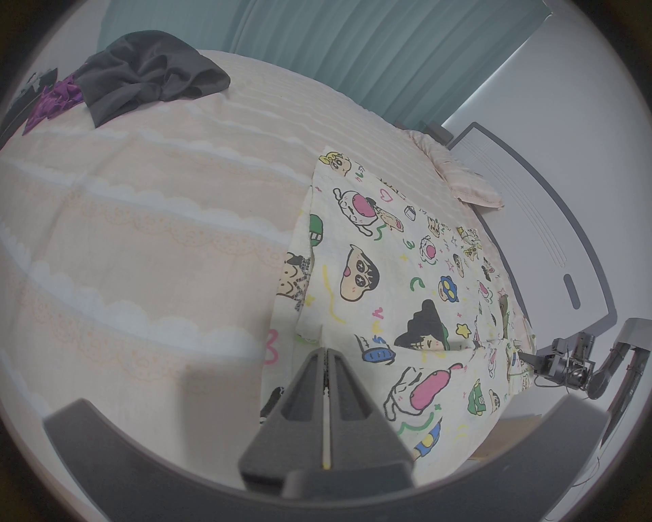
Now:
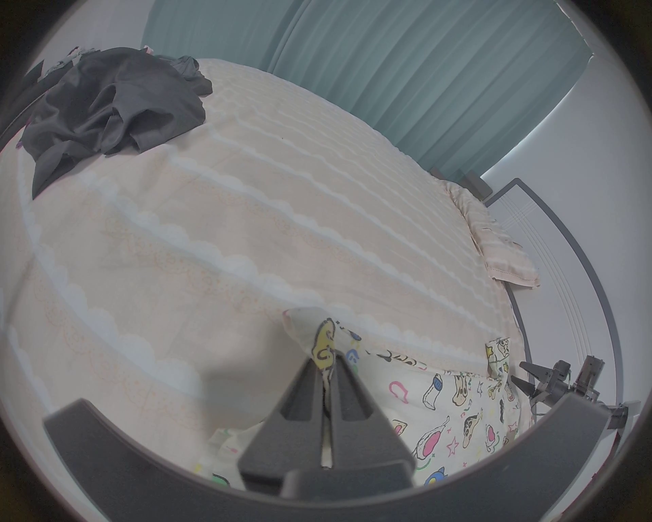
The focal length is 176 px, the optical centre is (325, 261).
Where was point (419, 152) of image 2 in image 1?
[382, 107]
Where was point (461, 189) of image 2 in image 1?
[422, 134]
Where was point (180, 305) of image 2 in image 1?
[272, 149]
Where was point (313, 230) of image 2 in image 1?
[322, 137]
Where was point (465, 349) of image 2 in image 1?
[436, 218]
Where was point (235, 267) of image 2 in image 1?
[292, 142]
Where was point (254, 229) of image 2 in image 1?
[293, 131]
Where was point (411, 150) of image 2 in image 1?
[374, 107]
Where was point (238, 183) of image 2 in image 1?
[272, 114]
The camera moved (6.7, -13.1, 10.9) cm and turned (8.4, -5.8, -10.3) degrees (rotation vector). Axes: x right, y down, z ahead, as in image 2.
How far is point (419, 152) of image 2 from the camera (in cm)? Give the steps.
In image 1: (382, 107)
Lens distortion: too large to triangulate
Estimated depth ≈ 108.7 cm
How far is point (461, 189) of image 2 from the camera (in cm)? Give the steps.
In image 1: (422, 134)
Lens distortion: too large to triangulate
Estimated depth ≈ 78.7 cm
